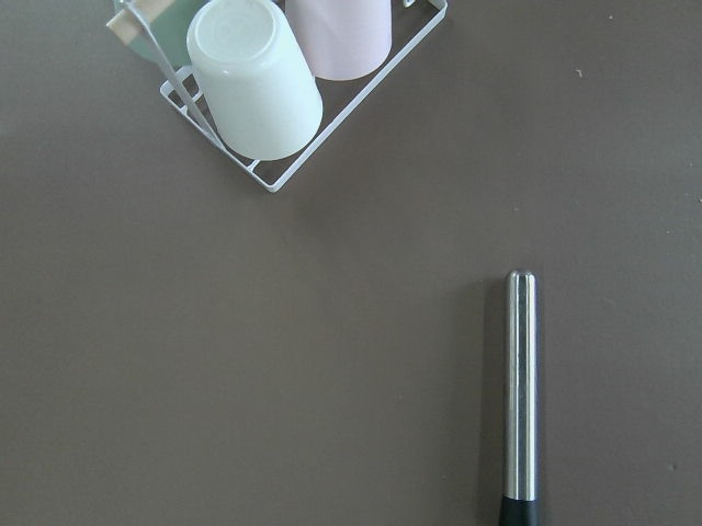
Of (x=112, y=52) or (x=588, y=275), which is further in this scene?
(x=112, y=52)

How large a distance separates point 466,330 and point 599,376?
0.363 ft

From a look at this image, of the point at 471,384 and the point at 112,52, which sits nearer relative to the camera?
the point at 471,384

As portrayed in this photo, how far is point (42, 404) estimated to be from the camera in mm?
402

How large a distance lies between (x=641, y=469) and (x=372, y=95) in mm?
372

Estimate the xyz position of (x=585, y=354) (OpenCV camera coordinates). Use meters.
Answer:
(0.187, 0.071, 0.408)

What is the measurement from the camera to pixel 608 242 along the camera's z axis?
0.422 m

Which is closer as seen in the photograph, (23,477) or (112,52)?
(23,477)

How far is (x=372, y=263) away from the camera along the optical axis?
0.419m

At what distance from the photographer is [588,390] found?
1.325 ft

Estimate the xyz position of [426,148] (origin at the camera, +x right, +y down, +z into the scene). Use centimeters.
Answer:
(6.3, -10.0, 43.4)

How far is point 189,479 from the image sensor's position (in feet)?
1.290

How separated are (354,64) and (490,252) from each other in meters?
0.186

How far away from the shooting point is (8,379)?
405mm

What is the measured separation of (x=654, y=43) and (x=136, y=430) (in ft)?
1.795

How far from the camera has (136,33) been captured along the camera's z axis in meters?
0.288

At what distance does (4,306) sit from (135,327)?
109mm

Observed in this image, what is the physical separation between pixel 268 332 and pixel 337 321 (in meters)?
0.056

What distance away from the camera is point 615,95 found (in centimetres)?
44.1

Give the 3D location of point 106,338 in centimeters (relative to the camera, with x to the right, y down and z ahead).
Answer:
(-19.7, 5.8, 41.0)

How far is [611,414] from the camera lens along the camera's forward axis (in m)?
0.401
